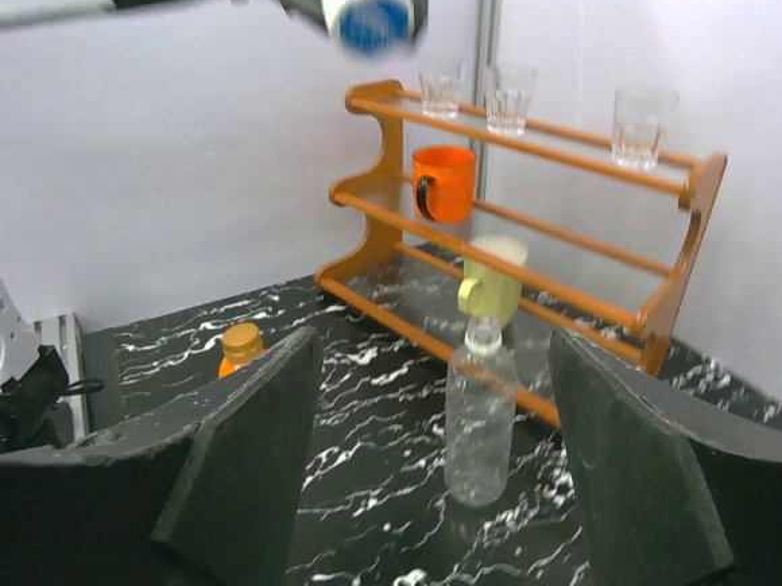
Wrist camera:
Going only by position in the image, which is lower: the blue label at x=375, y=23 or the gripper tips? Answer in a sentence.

In the image, the gripper tips appear lower than the blue label at x=375, y=23.

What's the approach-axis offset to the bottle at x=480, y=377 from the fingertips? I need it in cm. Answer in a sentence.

In the pointing direction, the distance still to close between the jaws and the bottle at x=480, y=377 is 14.0 cm.

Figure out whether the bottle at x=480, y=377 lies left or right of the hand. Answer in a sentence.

The bottle at x=480, y=377 is positioned to the gripper's right.

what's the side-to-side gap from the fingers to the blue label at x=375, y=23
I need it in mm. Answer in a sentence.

The side offset from the fingertips to the blue label at x=375, y=23 works out to 18 mm left.

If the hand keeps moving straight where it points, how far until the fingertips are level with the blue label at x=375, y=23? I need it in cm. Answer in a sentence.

Looking down the gripper's axis, the fingertips are behind the blue label at x=375, y=23 by 9.2 cm.

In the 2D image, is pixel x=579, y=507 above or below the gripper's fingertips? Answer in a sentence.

Pixel x=579, y=507 appears below the gripper's fingertips in the 2D image.

